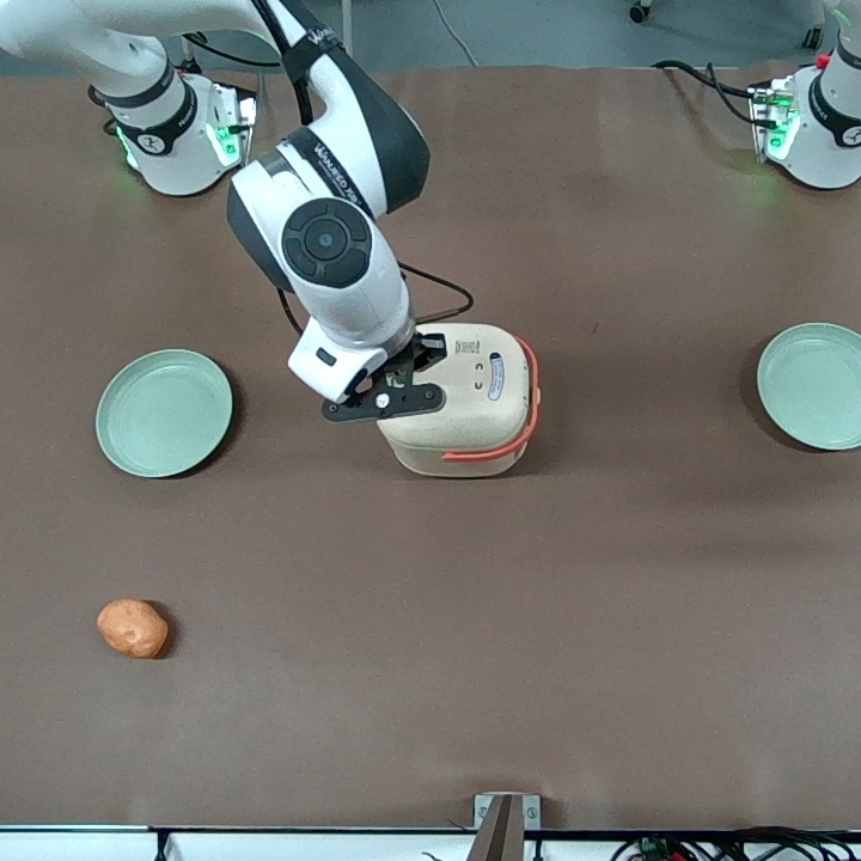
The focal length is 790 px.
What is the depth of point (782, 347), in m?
1.166
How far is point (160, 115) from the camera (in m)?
1.149
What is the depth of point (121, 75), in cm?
106.2
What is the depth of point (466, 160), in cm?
129.8
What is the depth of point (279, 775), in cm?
98.6
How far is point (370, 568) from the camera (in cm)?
107.7
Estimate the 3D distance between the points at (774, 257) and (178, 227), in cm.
95.4
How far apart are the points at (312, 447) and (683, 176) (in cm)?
74.0
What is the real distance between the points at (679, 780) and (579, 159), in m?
0.936
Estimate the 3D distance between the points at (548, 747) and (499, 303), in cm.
64.1
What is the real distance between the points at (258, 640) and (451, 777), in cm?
30.9
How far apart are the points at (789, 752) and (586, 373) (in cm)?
57.0
